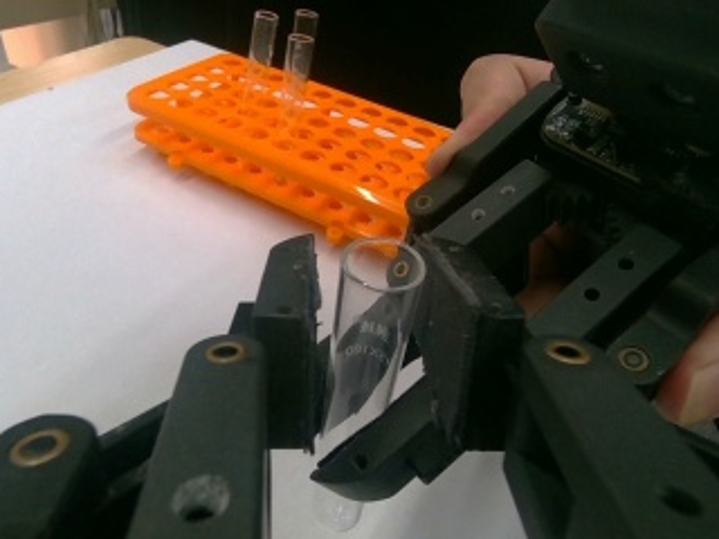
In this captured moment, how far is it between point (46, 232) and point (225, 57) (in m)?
0.220

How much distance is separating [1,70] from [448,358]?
2415 mm

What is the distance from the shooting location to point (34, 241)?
0.283 metres

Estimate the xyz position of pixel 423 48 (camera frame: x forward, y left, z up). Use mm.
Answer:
(1040, -133, 466)

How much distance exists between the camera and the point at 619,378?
0.221ft

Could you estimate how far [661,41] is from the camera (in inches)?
3.46

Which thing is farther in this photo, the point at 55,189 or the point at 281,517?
the point at 55,189

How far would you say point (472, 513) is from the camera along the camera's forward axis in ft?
0.703

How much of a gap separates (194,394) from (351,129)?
1.035 ft

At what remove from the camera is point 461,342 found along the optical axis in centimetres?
7.8

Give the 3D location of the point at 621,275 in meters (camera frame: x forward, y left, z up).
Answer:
(0.108, -0.055, -0.001)

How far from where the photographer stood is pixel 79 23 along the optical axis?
155.4 cm

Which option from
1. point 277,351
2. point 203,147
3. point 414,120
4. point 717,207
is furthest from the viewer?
point 414,120

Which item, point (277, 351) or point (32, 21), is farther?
point (32, 21)

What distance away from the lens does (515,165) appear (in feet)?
0.454

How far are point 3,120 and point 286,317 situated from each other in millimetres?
431

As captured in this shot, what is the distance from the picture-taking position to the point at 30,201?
309mm
